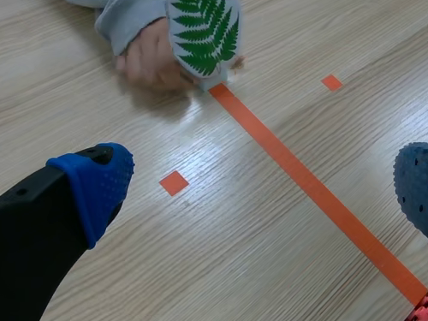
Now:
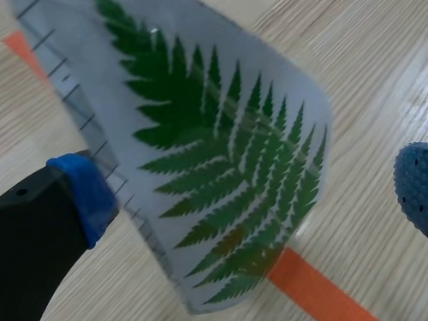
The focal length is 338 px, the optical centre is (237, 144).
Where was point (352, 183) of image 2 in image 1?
[263, 68]
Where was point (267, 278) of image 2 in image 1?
[208, 91]
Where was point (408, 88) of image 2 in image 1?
[308, 37]
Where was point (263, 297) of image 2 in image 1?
[206, 99]
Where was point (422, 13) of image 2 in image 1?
[331, 7]
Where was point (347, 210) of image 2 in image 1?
[257, 77]
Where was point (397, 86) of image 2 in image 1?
[303, 35]
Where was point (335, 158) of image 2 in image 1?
[259, 57]
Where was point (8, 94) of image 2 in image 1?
out of view
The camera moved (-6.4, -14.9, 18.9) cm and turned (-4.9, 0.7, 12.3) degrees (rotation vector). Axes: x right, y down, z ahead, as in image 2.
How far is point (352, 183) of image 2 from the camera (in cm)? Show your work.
Match in image 1: (263, 68)
Lens distortion: small
Without the rotation = (263, 68) rotated by (4.9, -0.7, -12.3) degrees = (239, 34)
Parallax in y = 34 − 183 = -149 px
Pixels from centre = 34 − 144 = -110 px
Depth = (focal length × move down − pixels from centre × move ahead) ÷ parallax = (338 × (-14.9) − (-110) × 18.9) ÷ (-149) = (-5036.2 − (-2079)) ÷ (-149) = -2957.2 ÷ (-149) = 19.8 cm
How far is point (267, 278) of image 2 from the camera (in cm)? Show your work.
Match in image 1: (208, 91)
Lens distortion: small
Without the rotation = (208, 91) rotated by (4.9, -0.7, -12.3) degrees = (189, 69)
Parallax in y = 69 − 278 = -209 px
Pixels from centre = 69 − 144 = -75 px
Depth = (focal length × move down − pixels from centre × move ahead) ÷ parallax = (338 × (-14.9) − (-75) × 18.9) ÷ (-209) = (-5036.2 − (-1417.5)) ÷ (-209) = -3618.7 ÷ (-209) = 17.3 cm
